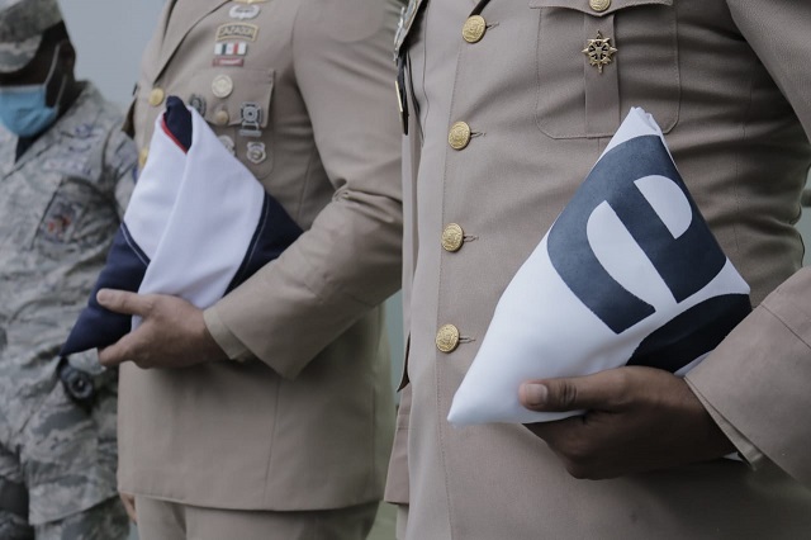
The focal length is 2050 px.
Q: distance between the blue and white flag bundle at (610, 285) and the spot at pixel (725, 436)? (Unit: centimetres)
18
Need depth of the blue and white flag bundle at (610, 285) from the camera. (Unit: centimetres)
183
In this picture, how far from the camera is the spot at pixel (725, 436)? (Unit: centimetres)
186
Camera distance of the spot at pixel (715, 151)? (Unit: centimetres)
200
Estimate the camera's range to the spot at pixel (669, 195). (Unit: centimetres)
185
If I drew a straight line from the spot at pixel (715, 151) to the spot at pixel (603, 405), how long would it be? (Unit: centimetres)
32
Guess how far the spot at pixel (603, 405) is from the lens. (Unit: centimetres)
182
